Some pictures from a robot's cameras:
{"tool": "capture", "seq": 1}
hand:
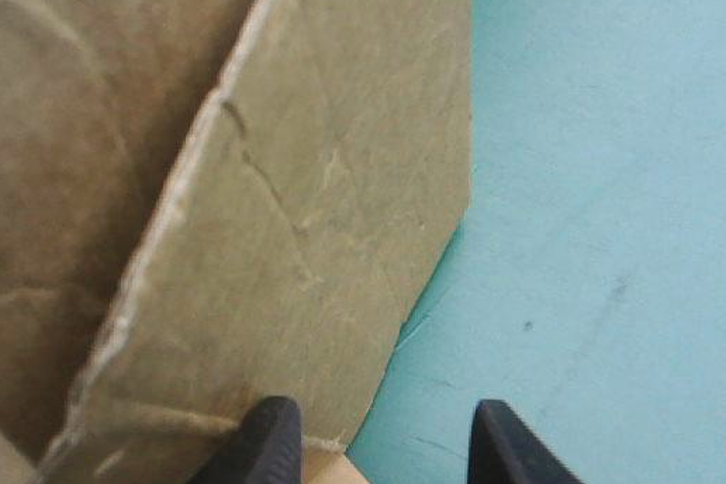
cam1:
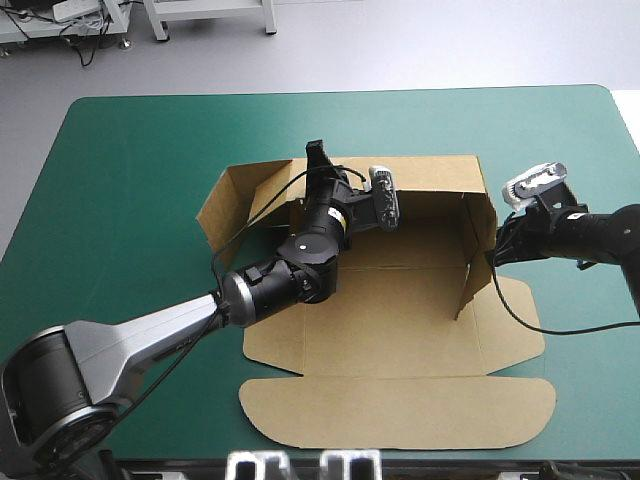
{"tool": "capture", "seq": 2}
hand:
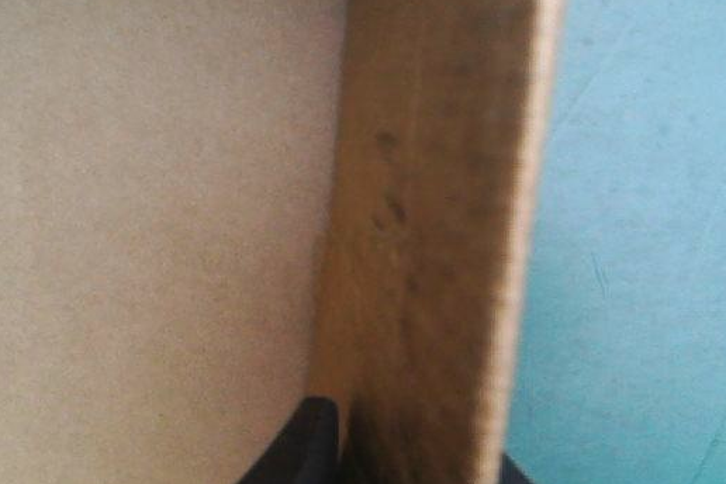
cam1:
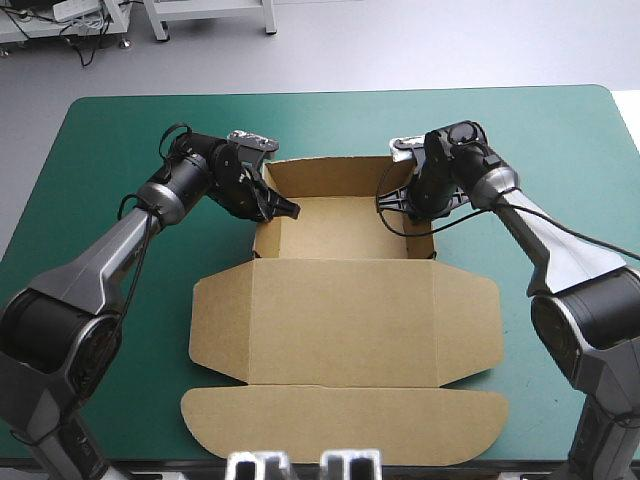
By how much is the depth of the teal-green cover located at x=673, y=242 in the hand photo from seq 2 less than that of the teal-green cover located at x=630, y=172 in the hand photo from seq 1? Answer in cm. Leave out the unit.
8.8
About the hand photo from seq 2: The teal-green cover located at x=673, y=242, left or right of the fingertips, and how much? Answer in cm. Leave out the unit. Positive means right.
7.6
